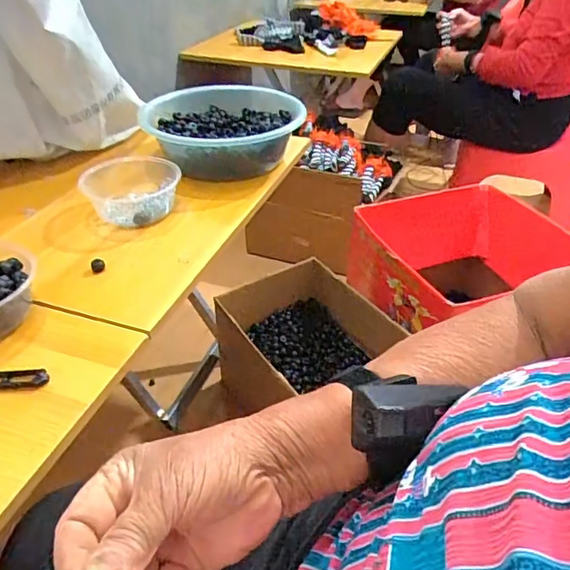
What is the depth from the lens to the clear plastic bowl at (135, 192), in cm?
74.8
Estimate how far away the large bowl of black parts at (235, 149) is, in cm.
86.7
